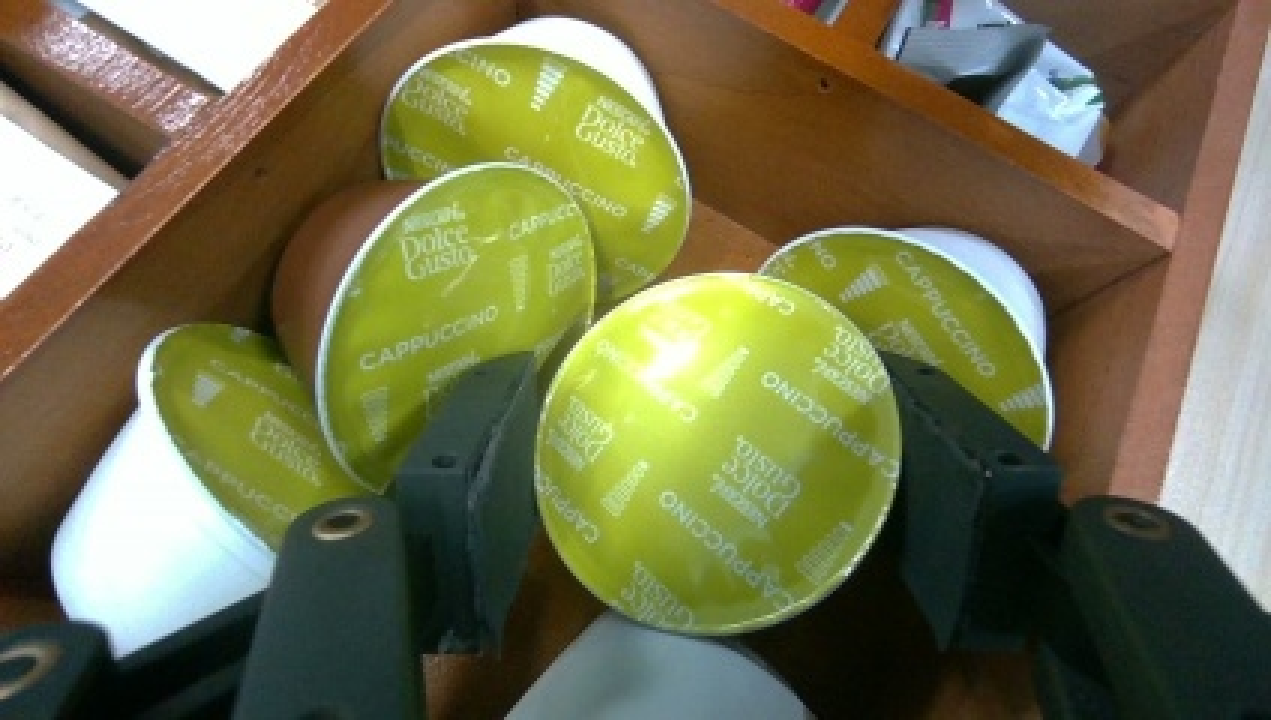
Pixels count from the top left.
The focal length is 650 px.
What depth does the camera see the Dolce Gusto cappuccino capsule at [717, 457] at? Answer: Approx. 77 millimetres
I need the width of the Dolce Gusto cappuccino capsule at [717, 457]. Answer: Approx. 44 millimetres
